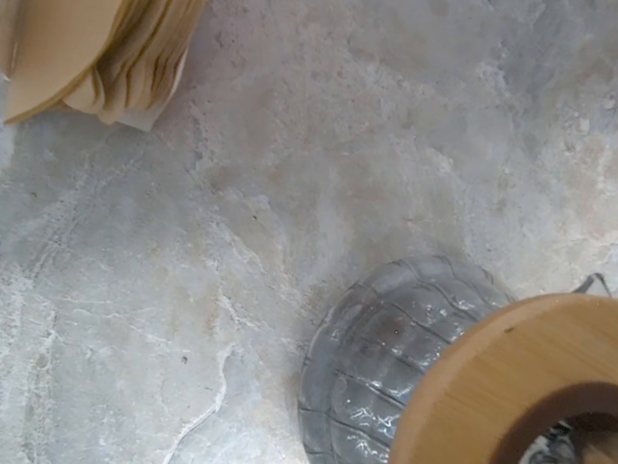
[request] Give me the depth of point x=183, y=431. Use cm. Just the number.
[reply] 21.0
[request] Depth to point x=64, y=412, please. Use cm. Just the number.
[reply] 20.1
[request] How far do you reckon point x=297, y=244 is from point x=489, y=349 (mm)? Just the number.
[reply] 115
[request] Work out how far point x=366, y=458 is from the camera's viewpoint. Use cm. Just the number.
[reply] 16.5
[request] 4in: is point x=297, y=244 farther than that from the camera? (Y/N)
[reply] Y
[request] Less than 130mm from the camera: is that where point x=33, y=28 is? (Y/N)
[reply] N
